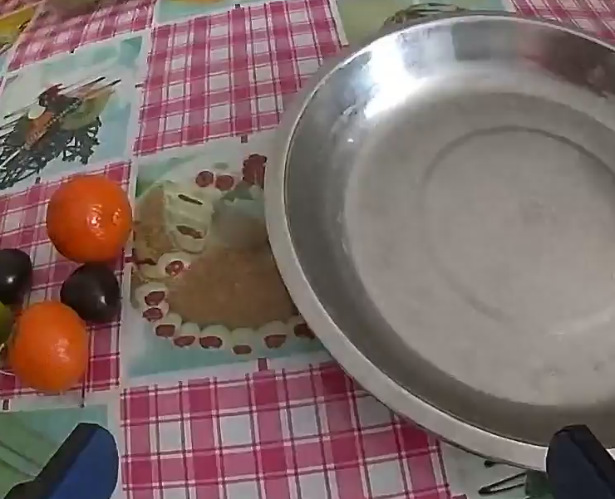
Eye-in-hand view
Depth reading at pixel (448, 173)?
23.4 centimeters
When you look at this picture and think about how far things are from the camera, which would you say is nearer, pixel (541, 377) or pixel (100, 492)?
pixel (100, 492)
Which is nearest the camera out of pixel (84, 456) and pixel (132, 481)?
pixel (84, 456)
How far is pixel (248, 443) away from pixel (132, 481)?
5.0 centimeters
